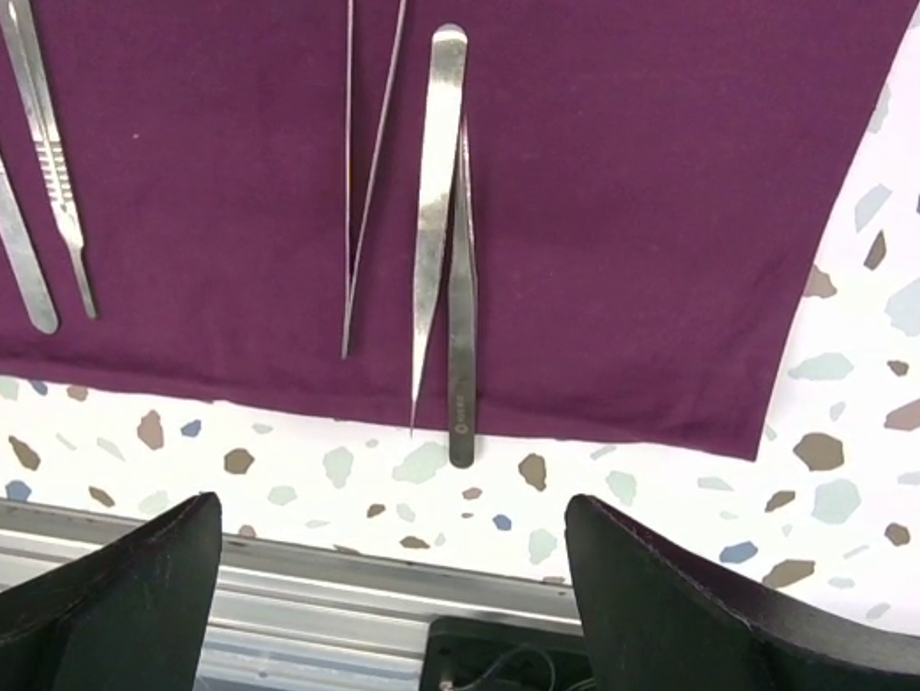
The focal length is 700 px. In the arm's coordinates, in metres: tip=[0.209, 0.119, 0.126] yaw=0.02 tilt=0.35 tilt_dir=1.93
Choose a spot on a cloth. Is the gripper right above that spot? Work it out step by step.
Cloth: at (663, 140)
Spot straight below the gripper: (433, 311)
Offset right in the picture: about 0.069 m
Offset up in the picture: about 0.059 m
Picture right, in the arm's axes = (cos(yaw), sin(yaw)) = (cos(0.02), sin(0.02)) = (1.000, 0.020)
Picture up, in the arm's axes = (-sin(yaw), cos(yaw)) = (-0.020, 1.000)
Move = offset right * picture right + offset up * picture up = 0.069 * (1.000, 0.020) + 0.059 * (-0.020, 1.000) = (0.068, 0.060) m
Goal = tip + move = (0.209, 0.119) + (0.068, 0.060) = (0.277, 0.179) m
Distance to move = sqrt(0.068^2 + 0.060^2) = 0.091 m
Lined up (within 0.02 m)? 0.091 >= 0.02, so no
